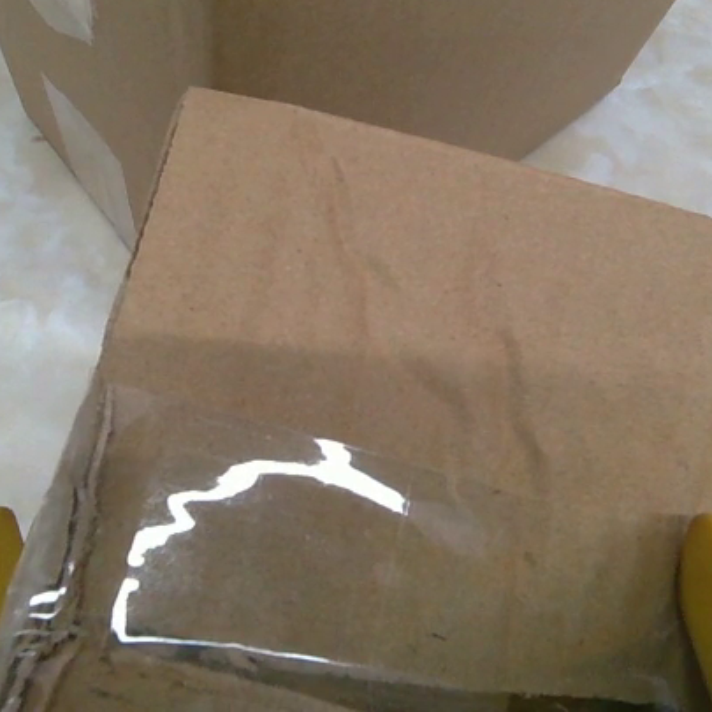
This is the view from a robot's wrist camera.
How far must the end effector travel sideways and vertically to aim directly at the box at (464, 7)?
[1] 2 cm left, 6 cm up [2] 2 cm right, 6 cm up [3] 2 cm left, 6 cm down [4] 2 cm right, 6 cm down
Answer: 2
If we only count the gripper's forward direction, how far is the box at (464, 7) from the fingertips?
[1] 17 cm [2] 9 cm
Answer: 2
